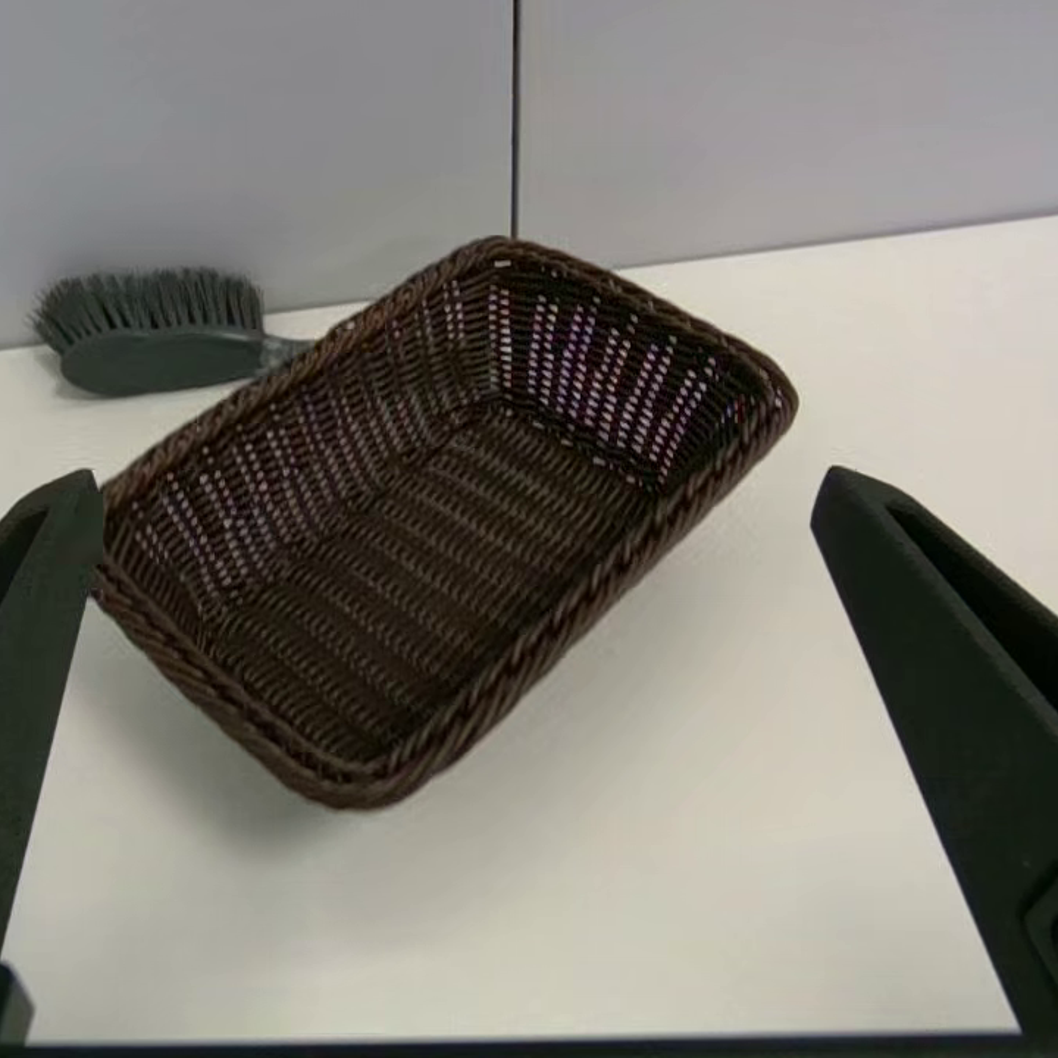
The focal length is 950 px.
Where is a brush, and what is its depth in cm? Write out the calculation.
Position in the image: (162, 331)
Edges: (42, 341), (264, 319)
Size in pixels = √((264 − 42)² + (341 − 319)²) = 223 px
Actual size ≈ 15.0 cm
Distance from the camera = focal length × actual size ÷ size in pixels = 950 × 15.0 ÷ 223 = 63.9 cm
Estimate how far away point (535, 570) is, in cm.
47.9
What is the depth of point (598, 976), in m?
0.365
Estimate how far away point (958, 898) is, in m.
0.369
